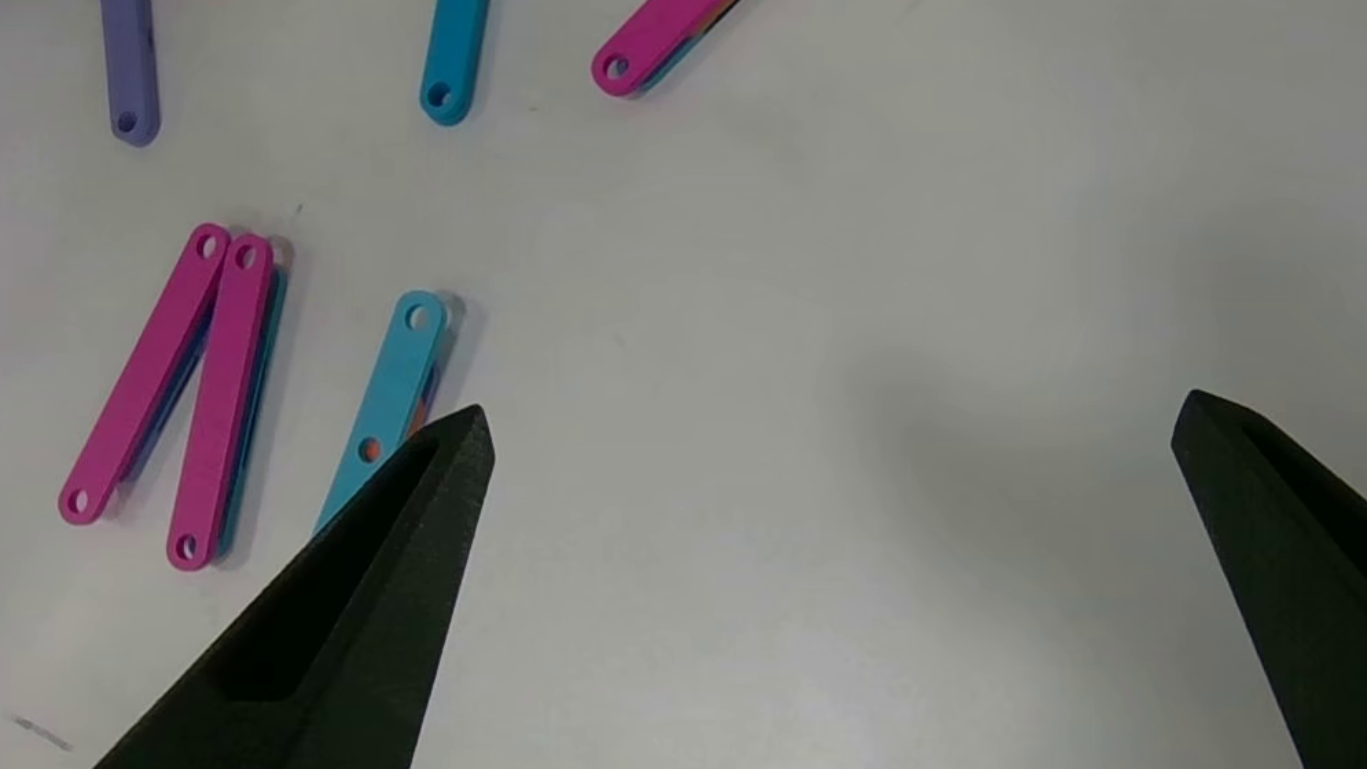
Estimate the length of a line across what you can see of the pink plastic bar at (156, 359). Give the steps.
Real size ~ 13.0 cm
Edge pixels: (73, 524), (223, 228)
Size in pixels = sqrt((223 - 73)**2 + (524 - 228)**2) = 332 px
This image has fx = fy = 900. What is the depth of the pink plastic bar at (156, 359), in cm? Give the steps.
Distance = focal length * real size / size in pixels = 900 * 13.0 / 332 = 35.2 cm
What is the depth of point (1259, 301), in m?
0.26
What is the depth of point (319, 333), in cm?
34.1
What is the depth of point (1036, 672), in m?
0.26
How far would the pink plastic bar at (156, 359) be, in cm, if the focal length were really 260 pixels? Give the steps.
Distance = focal length * real size / size in pixels = 260 * 13.0 / 332 = 10.2 cm
